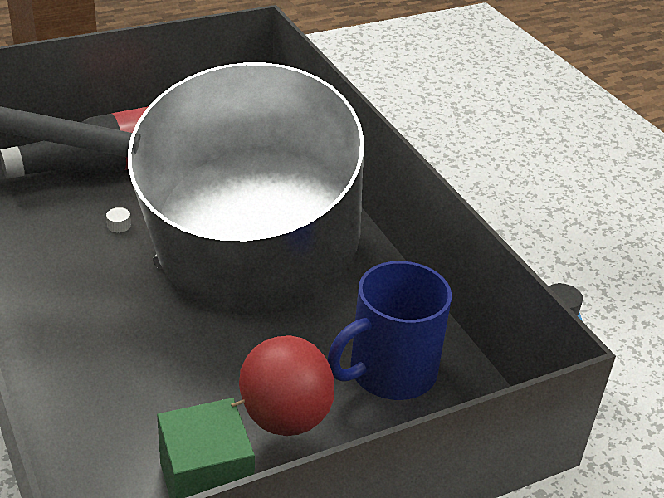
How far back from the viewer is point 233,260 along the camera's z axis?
81.6cm

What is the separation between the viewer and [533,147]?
1149 mm

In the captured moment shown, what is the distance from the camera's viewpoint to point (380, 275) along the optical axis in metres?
0.828

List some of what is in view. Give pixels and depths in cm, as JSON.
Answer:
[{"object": "block", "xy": [203, 447], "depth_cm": 70.1}, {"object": "cap", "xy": [118, 220], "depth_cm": 96.8}]

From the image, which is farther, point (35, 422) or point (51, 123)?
point (51, 123)

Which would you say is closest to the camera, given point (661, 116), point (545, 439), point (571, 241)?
point (545, 439)

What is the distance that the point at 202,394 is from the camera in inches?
32.14

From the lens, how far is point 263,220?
3.096 ft

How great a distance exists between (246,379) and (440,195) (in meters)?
0.260

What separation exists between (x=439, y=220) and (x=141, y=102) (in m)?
0.404

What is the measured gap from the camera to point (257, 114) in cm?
95.7

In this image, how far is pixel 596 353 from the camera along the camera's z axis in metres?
0.725

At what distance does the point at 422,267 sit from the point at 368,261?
14.5cm

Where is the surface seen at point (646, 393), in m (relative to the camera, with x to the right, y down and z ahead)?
(0.267, 0.123, 0.853)

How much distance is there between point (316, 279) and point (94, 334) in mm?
197

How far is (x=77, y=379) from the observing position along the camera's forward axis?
0.821m

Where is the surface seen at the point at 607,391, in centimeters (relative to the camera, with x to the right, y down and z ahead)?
(23.4, 12.1, 85.2)

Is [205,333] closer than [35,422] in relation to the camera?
No
